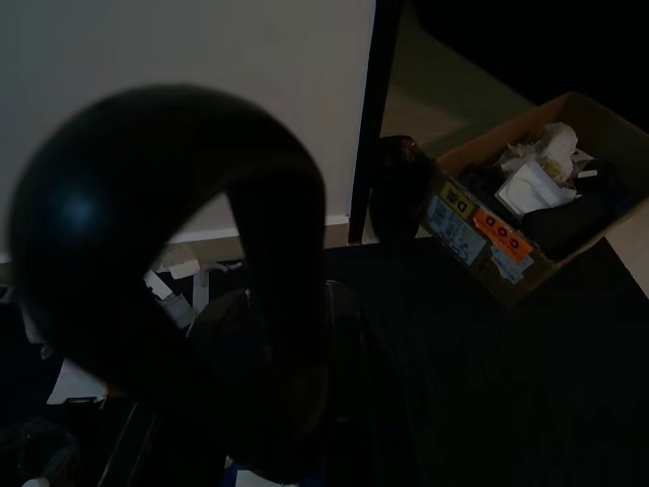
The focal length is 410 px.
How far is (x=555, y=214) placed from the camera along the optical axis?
2.317 ft

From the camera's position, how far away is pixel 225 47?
0.489 m

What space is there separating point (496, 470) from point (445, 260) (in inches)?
14.37

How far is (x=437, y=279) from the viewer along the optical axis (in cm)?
78.4

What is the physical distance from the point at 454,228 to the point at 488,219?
3.48 inches

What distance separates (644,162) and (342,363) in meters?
0.982

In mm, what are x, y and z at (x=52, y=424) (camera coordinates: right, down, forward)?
(-390, 267, 591)

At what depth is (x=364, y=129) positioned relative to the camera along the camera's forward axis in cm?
62.3

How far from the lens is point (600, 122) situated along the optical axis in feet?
2.745

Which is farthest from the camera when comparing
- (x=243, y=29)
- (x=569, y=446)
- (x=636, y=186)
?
(x=636, y=186)

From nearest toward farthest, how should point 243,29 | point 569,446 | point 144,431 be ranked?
1. point 144,431
2. point 243,29
3. point 569,446

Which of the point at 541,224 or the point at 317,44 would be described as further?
the point at 541,224

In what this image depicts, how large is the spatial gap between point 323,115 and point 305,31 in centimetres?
12.9

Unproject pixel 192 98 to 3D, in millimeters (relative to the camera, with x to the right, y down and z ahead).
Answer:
(-17, -18, 52)

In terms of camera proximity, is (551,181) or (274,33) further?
(551,181)

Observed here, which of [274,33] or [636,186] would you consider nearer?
[274,33]

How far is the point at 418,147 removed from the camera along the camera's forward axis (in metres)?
0.862

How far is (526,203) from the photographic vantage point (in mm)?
709

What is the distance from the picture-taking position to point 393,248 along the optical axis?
826 millimetres

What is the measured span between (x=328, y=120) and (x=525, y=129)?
48.7 centimetres

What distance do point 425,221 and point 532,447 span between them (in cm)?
42.4

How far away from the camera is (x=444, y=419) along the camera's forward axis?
638 millimetres

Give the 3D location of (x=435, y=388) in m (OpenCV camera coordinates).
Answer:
(0.183, 0.241, 0.663)
